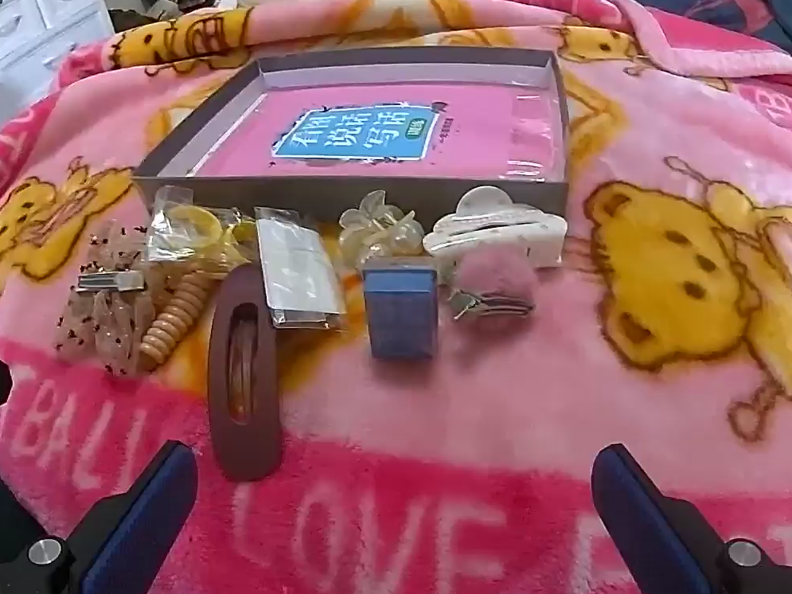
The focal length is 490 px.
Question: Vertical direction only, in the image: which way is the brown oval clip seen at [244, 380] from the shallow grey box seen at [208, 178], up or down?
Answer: down

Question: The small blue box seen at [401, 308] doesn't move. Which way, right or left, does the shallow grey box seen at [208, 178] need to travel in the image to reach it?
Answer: right

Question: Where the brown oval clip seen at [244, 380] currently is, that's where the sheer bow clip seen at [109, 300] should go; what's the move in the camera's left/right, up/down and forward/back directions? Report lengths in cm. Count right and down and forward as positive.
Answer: [8.8, 3.8, -2.0]

